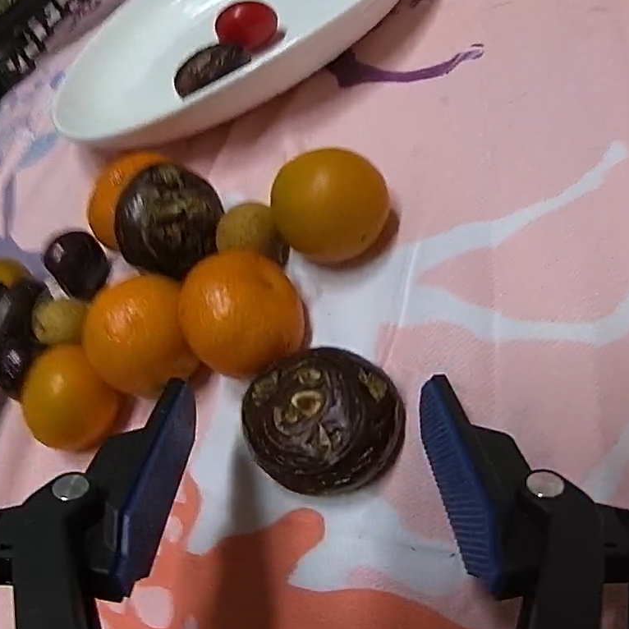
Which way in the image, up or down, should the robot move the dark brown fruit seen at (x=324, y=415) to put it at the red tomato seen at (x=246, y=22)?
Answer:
up
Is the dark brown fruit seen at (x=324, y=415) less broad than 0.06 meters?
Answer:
yes
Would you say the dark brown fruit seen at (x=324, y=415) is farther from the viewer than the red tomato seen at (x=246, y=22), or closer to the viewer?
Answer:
closer
